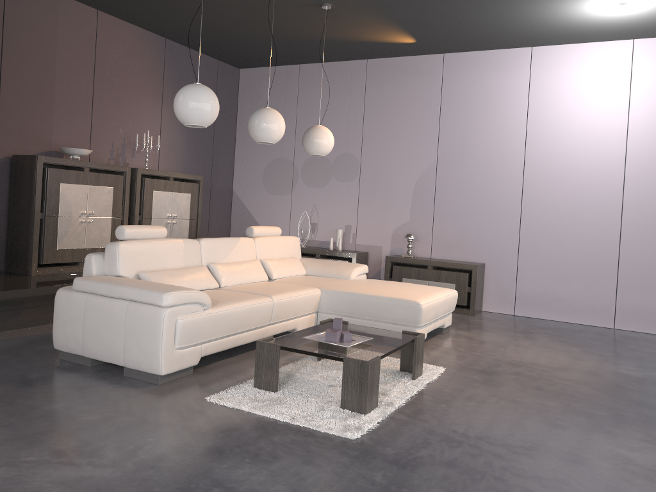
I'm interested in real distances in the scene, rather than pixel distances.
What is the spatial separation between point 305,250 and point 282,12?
9.41 ft

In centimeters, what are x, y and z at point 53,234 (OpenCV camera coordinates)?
(-251, 15, 520)

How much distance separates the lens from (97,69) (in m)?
6.01

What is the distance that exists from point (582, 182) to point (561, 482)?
14.4 ft

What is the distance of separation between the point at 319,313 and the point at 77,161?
9.00 feet

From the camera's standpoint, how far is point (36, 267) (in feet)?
16.7

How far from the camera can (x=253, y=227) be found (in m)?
5.22

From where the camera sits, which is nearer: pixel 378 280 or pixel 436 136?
pixel 378 280

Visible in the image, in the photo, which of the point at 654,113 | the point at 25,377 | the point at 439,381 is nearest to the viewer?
the point at 25,377

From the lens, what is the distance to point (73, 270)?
543 cm

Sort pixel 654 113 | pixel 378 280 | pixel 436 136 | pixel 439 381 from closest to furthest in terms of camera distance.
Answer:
pixel 439 381, pixel 378 280, pixel 654 113, pixel 436 136

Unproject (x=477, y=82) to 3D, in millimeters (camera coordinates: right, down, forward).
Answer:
(1736, -1574, 6584)

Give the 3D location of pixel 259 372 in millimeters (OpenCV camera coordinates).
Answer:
(-389, 873, 3205)

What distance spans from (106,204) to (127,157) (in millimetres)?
918

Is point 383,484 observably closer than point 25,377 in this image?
Yes

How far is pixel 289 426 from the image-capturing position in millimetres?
2715

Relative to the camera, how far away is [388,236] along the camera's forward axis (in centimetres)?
706

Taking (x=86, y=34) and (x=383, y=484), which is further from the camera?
(x=86, y=34)

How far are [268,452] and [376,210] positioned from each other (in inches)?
194

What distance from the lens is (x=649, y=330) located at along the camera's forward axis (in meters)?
5.74

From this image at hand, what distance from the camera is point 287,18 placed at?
231 inches

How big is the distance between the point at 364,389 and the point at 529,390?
126 centimetres

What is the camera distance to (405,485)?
2.19 m
